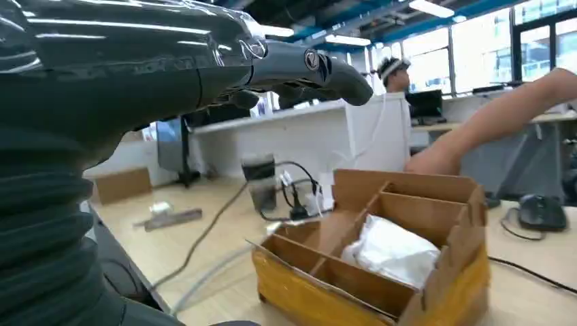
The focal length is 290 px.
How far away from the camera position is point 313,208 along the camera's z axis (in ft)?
1.88

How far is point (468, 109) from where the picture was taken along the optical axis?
2094 mm
